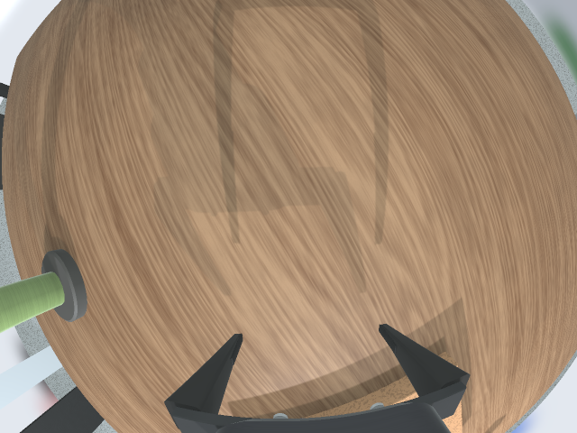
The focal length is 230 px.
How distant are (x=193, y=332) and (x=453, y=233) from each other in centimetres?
24.5

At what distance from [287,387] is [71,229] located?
28.7cm

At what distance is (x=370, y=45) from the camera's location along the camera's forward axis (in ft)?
0.51

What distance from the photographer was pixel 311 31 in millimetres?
158

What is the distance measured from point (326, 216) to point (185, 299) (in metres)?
0.14

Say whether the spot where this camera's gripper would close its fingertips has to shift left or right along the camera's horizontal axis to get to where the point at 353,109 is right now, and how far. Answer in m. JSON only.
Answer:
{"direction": "right", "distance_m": 0.035}

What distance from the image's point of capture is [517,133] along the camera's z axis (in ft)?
0.50

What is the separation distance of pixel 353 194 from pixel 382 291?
81 millimetres

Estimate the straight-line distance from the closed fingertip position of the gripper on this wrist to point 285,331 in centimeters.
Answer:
3.5

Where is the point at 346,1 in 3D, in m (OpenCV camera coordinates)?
(0.060, -0.223, 0.154)

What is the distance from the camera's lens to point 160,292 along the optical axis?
0.17m

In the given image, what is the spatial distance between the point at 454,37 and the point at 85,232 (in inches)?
18.27

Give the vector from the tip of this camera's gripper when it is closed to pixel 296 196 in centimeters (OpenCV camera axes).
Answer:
(-1.1, -9.7, 2.3)

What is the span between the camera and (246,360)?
6.75 inches

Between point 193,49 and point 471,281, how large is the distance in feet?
1.14

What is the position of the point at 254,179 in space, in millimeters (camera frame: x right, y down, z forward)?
(-25, -28, 165)

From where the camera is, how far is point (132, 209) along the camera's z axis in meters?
0.17

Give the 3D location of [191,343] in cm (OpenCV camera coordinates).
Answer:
(-8.9, 11.6, 17.3)

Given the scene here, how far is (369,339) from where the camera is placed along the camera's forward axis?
0.17m

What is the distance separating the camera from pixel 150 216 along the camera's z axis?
170mm

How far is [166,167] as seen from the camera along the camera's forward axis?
167 mm
